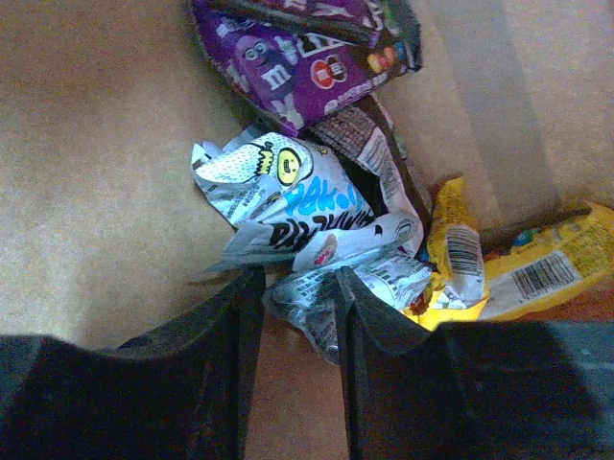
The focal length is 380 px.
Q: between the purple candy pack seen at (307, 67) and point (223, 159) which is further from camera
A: the purple candy pack seen at (307, 67)
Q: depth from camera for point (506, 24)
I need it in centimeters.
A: roughly 20.2 cm
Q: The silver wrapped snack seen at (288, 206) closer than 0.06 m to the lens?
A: no
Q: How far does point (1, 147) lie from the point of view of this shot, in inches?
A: roughly 3.6 in
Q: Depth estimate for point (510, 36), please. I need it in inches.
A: roughly 8.1 in
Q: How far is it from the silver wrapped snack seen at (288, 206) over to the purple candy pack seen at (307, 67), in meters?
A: roughly 0.059 m
